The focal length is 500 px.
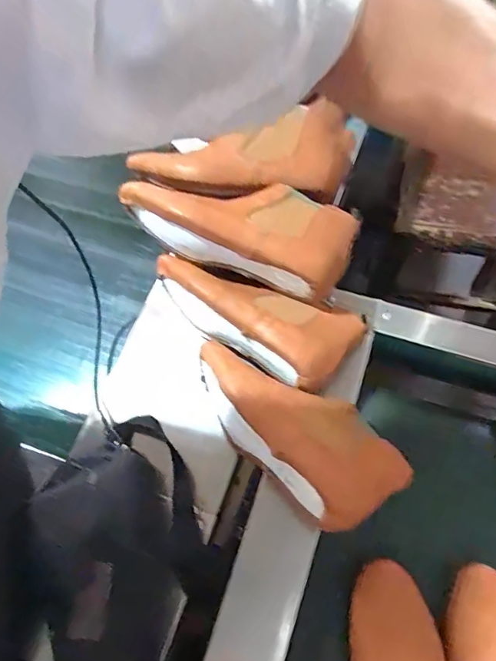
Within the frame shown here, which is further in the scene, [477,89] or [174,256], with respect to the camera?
[174,256]

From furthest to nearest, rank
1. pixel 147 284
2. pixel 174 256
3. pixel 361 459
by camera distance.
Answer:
pixel 147 284
pixel 174 256
pixel 361 459

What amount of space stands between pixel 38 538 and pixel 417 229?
0.893 m

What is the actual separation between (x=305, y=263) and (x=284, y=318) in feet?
0.240

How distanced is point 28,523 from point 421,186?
37.41 inches

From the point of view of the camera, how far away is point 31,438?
0.654m

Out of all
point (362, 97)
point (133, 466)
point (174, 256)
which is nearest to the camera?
point (362, 97)

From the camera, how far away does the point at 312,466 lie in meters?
0.509

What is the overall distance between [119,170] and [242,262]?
1.206ft

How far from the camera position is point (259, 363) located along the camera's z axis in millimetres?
619

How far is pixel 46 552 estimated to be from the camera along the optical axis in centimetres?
53.9

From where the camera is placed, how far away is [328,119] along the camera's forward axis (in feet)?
2.304

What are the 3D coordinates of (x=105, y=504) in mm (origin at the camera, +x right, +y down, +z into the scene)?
(-168, 205, 569)

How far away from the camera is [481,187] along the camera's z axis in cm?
106.9

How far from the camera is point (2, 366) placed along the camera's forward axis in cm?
70.8

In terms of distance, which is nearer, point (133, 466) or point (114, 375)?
point (133, 466)

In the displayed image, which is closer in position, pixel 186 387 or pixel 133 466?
pixel 133 466

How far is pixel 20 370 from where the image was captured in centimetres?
71.3

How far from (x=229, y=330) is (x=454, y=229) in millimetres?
641

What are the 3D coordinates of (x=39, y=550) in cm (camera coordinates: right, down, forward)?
(-23.4, 24.7, 53.9)

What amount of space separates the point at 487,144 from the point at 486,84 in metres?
0.034

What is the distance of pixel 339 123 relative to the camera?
70.8 cm

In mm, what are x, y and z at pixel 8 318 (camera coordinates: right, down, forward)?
(-356, -14, 748)
